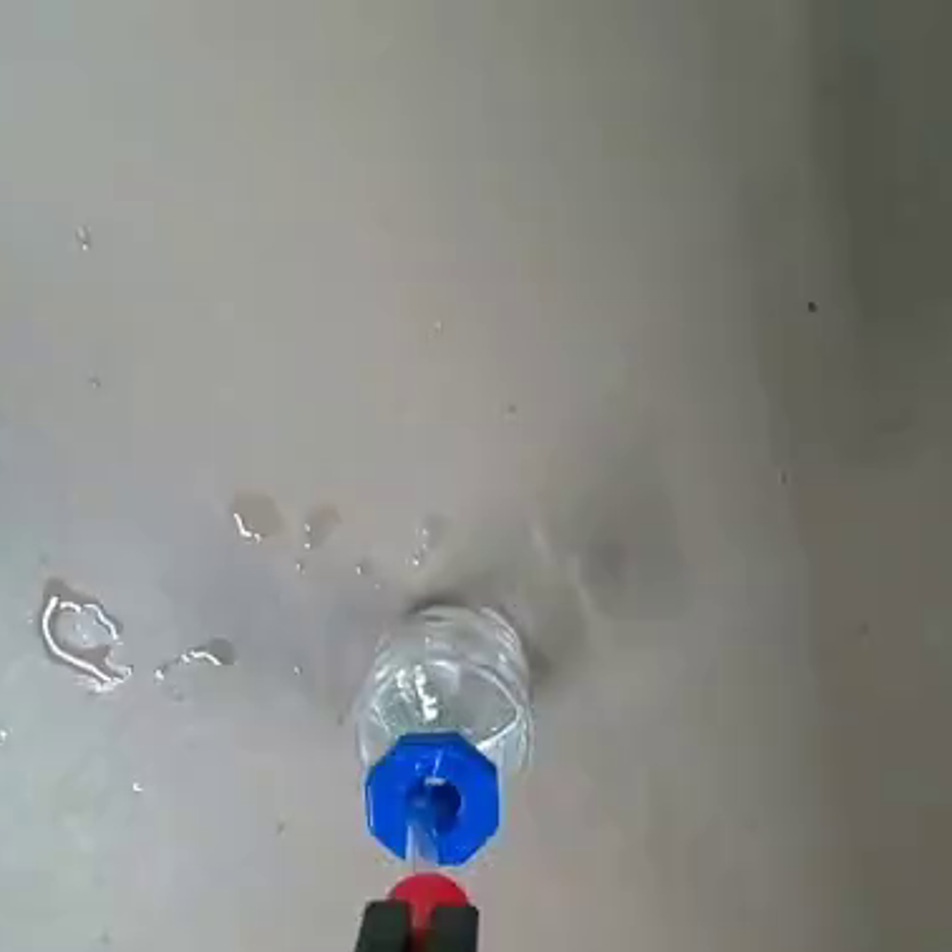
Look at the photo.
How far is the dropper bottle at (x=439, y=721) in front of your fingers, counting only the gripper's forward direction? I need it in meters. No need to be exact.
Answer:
About 0.12 meters.
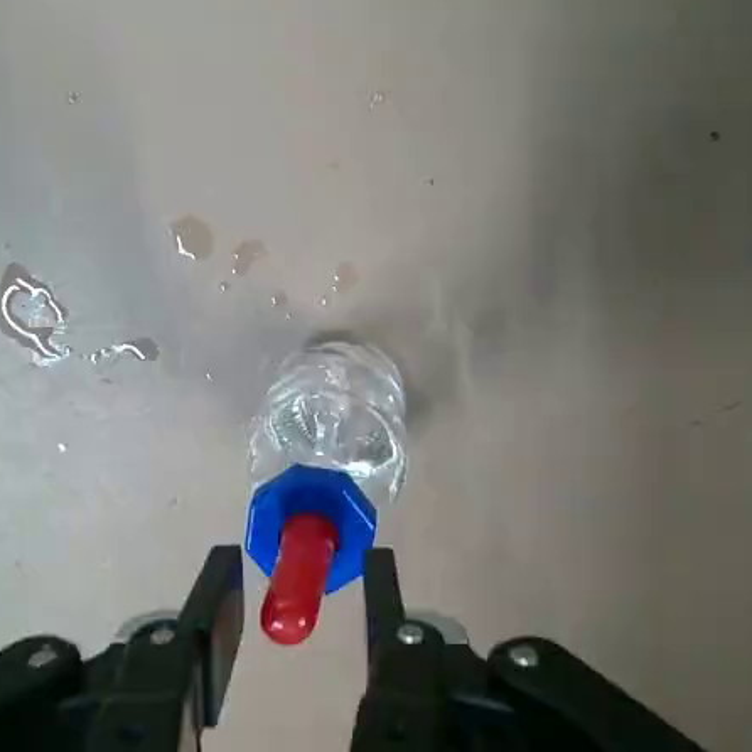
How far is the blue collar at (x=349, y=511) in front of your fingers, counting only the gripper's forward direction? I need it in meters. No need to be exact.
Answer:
About 0.02 meters.
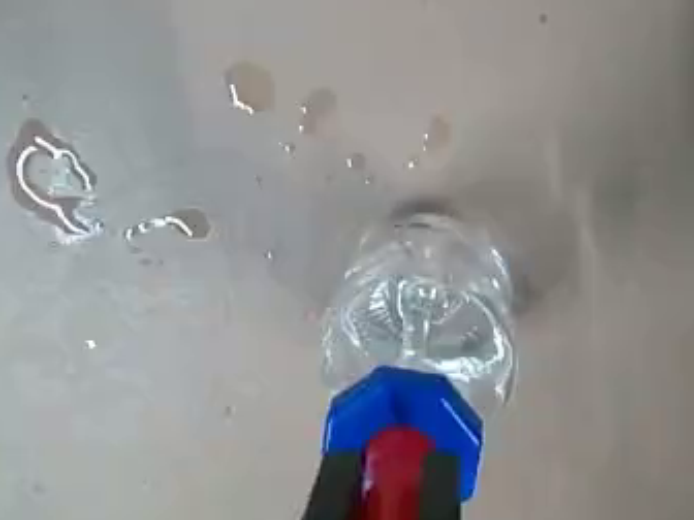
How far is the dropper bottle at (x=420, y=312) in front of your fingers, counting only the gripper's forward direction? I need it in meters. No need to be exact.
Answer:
About 0.06 meters.
